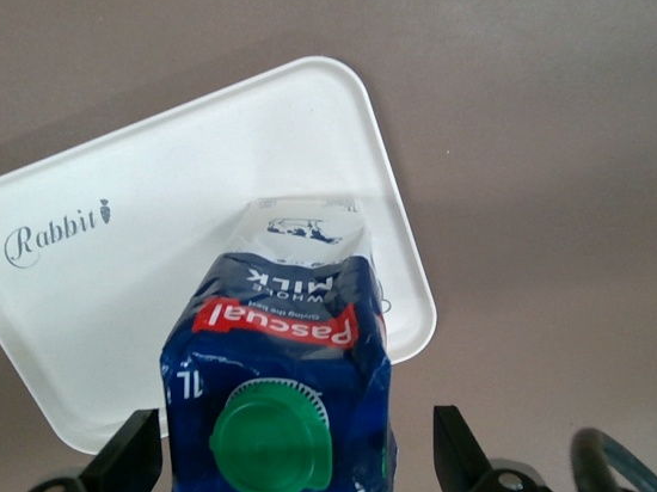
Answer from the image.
lens-to-green cap at column 271, row 443 distance:
123 millimeters.
camera distance pixel column 61, row 410 minus pixel column 188, row 417:
218 millimeters.
pixel column 18, row 281 observed depth:
322 millimeters.
pixel column 306, row 165 range from camera:
302 millimeters.
pixel column 142, row 297 z distance from camera:
328 millimeters.
pixel column 315, row 100 observed depth:
291 millimeters.
measured depth of pixel column 106, row 313:
330 millimeters.
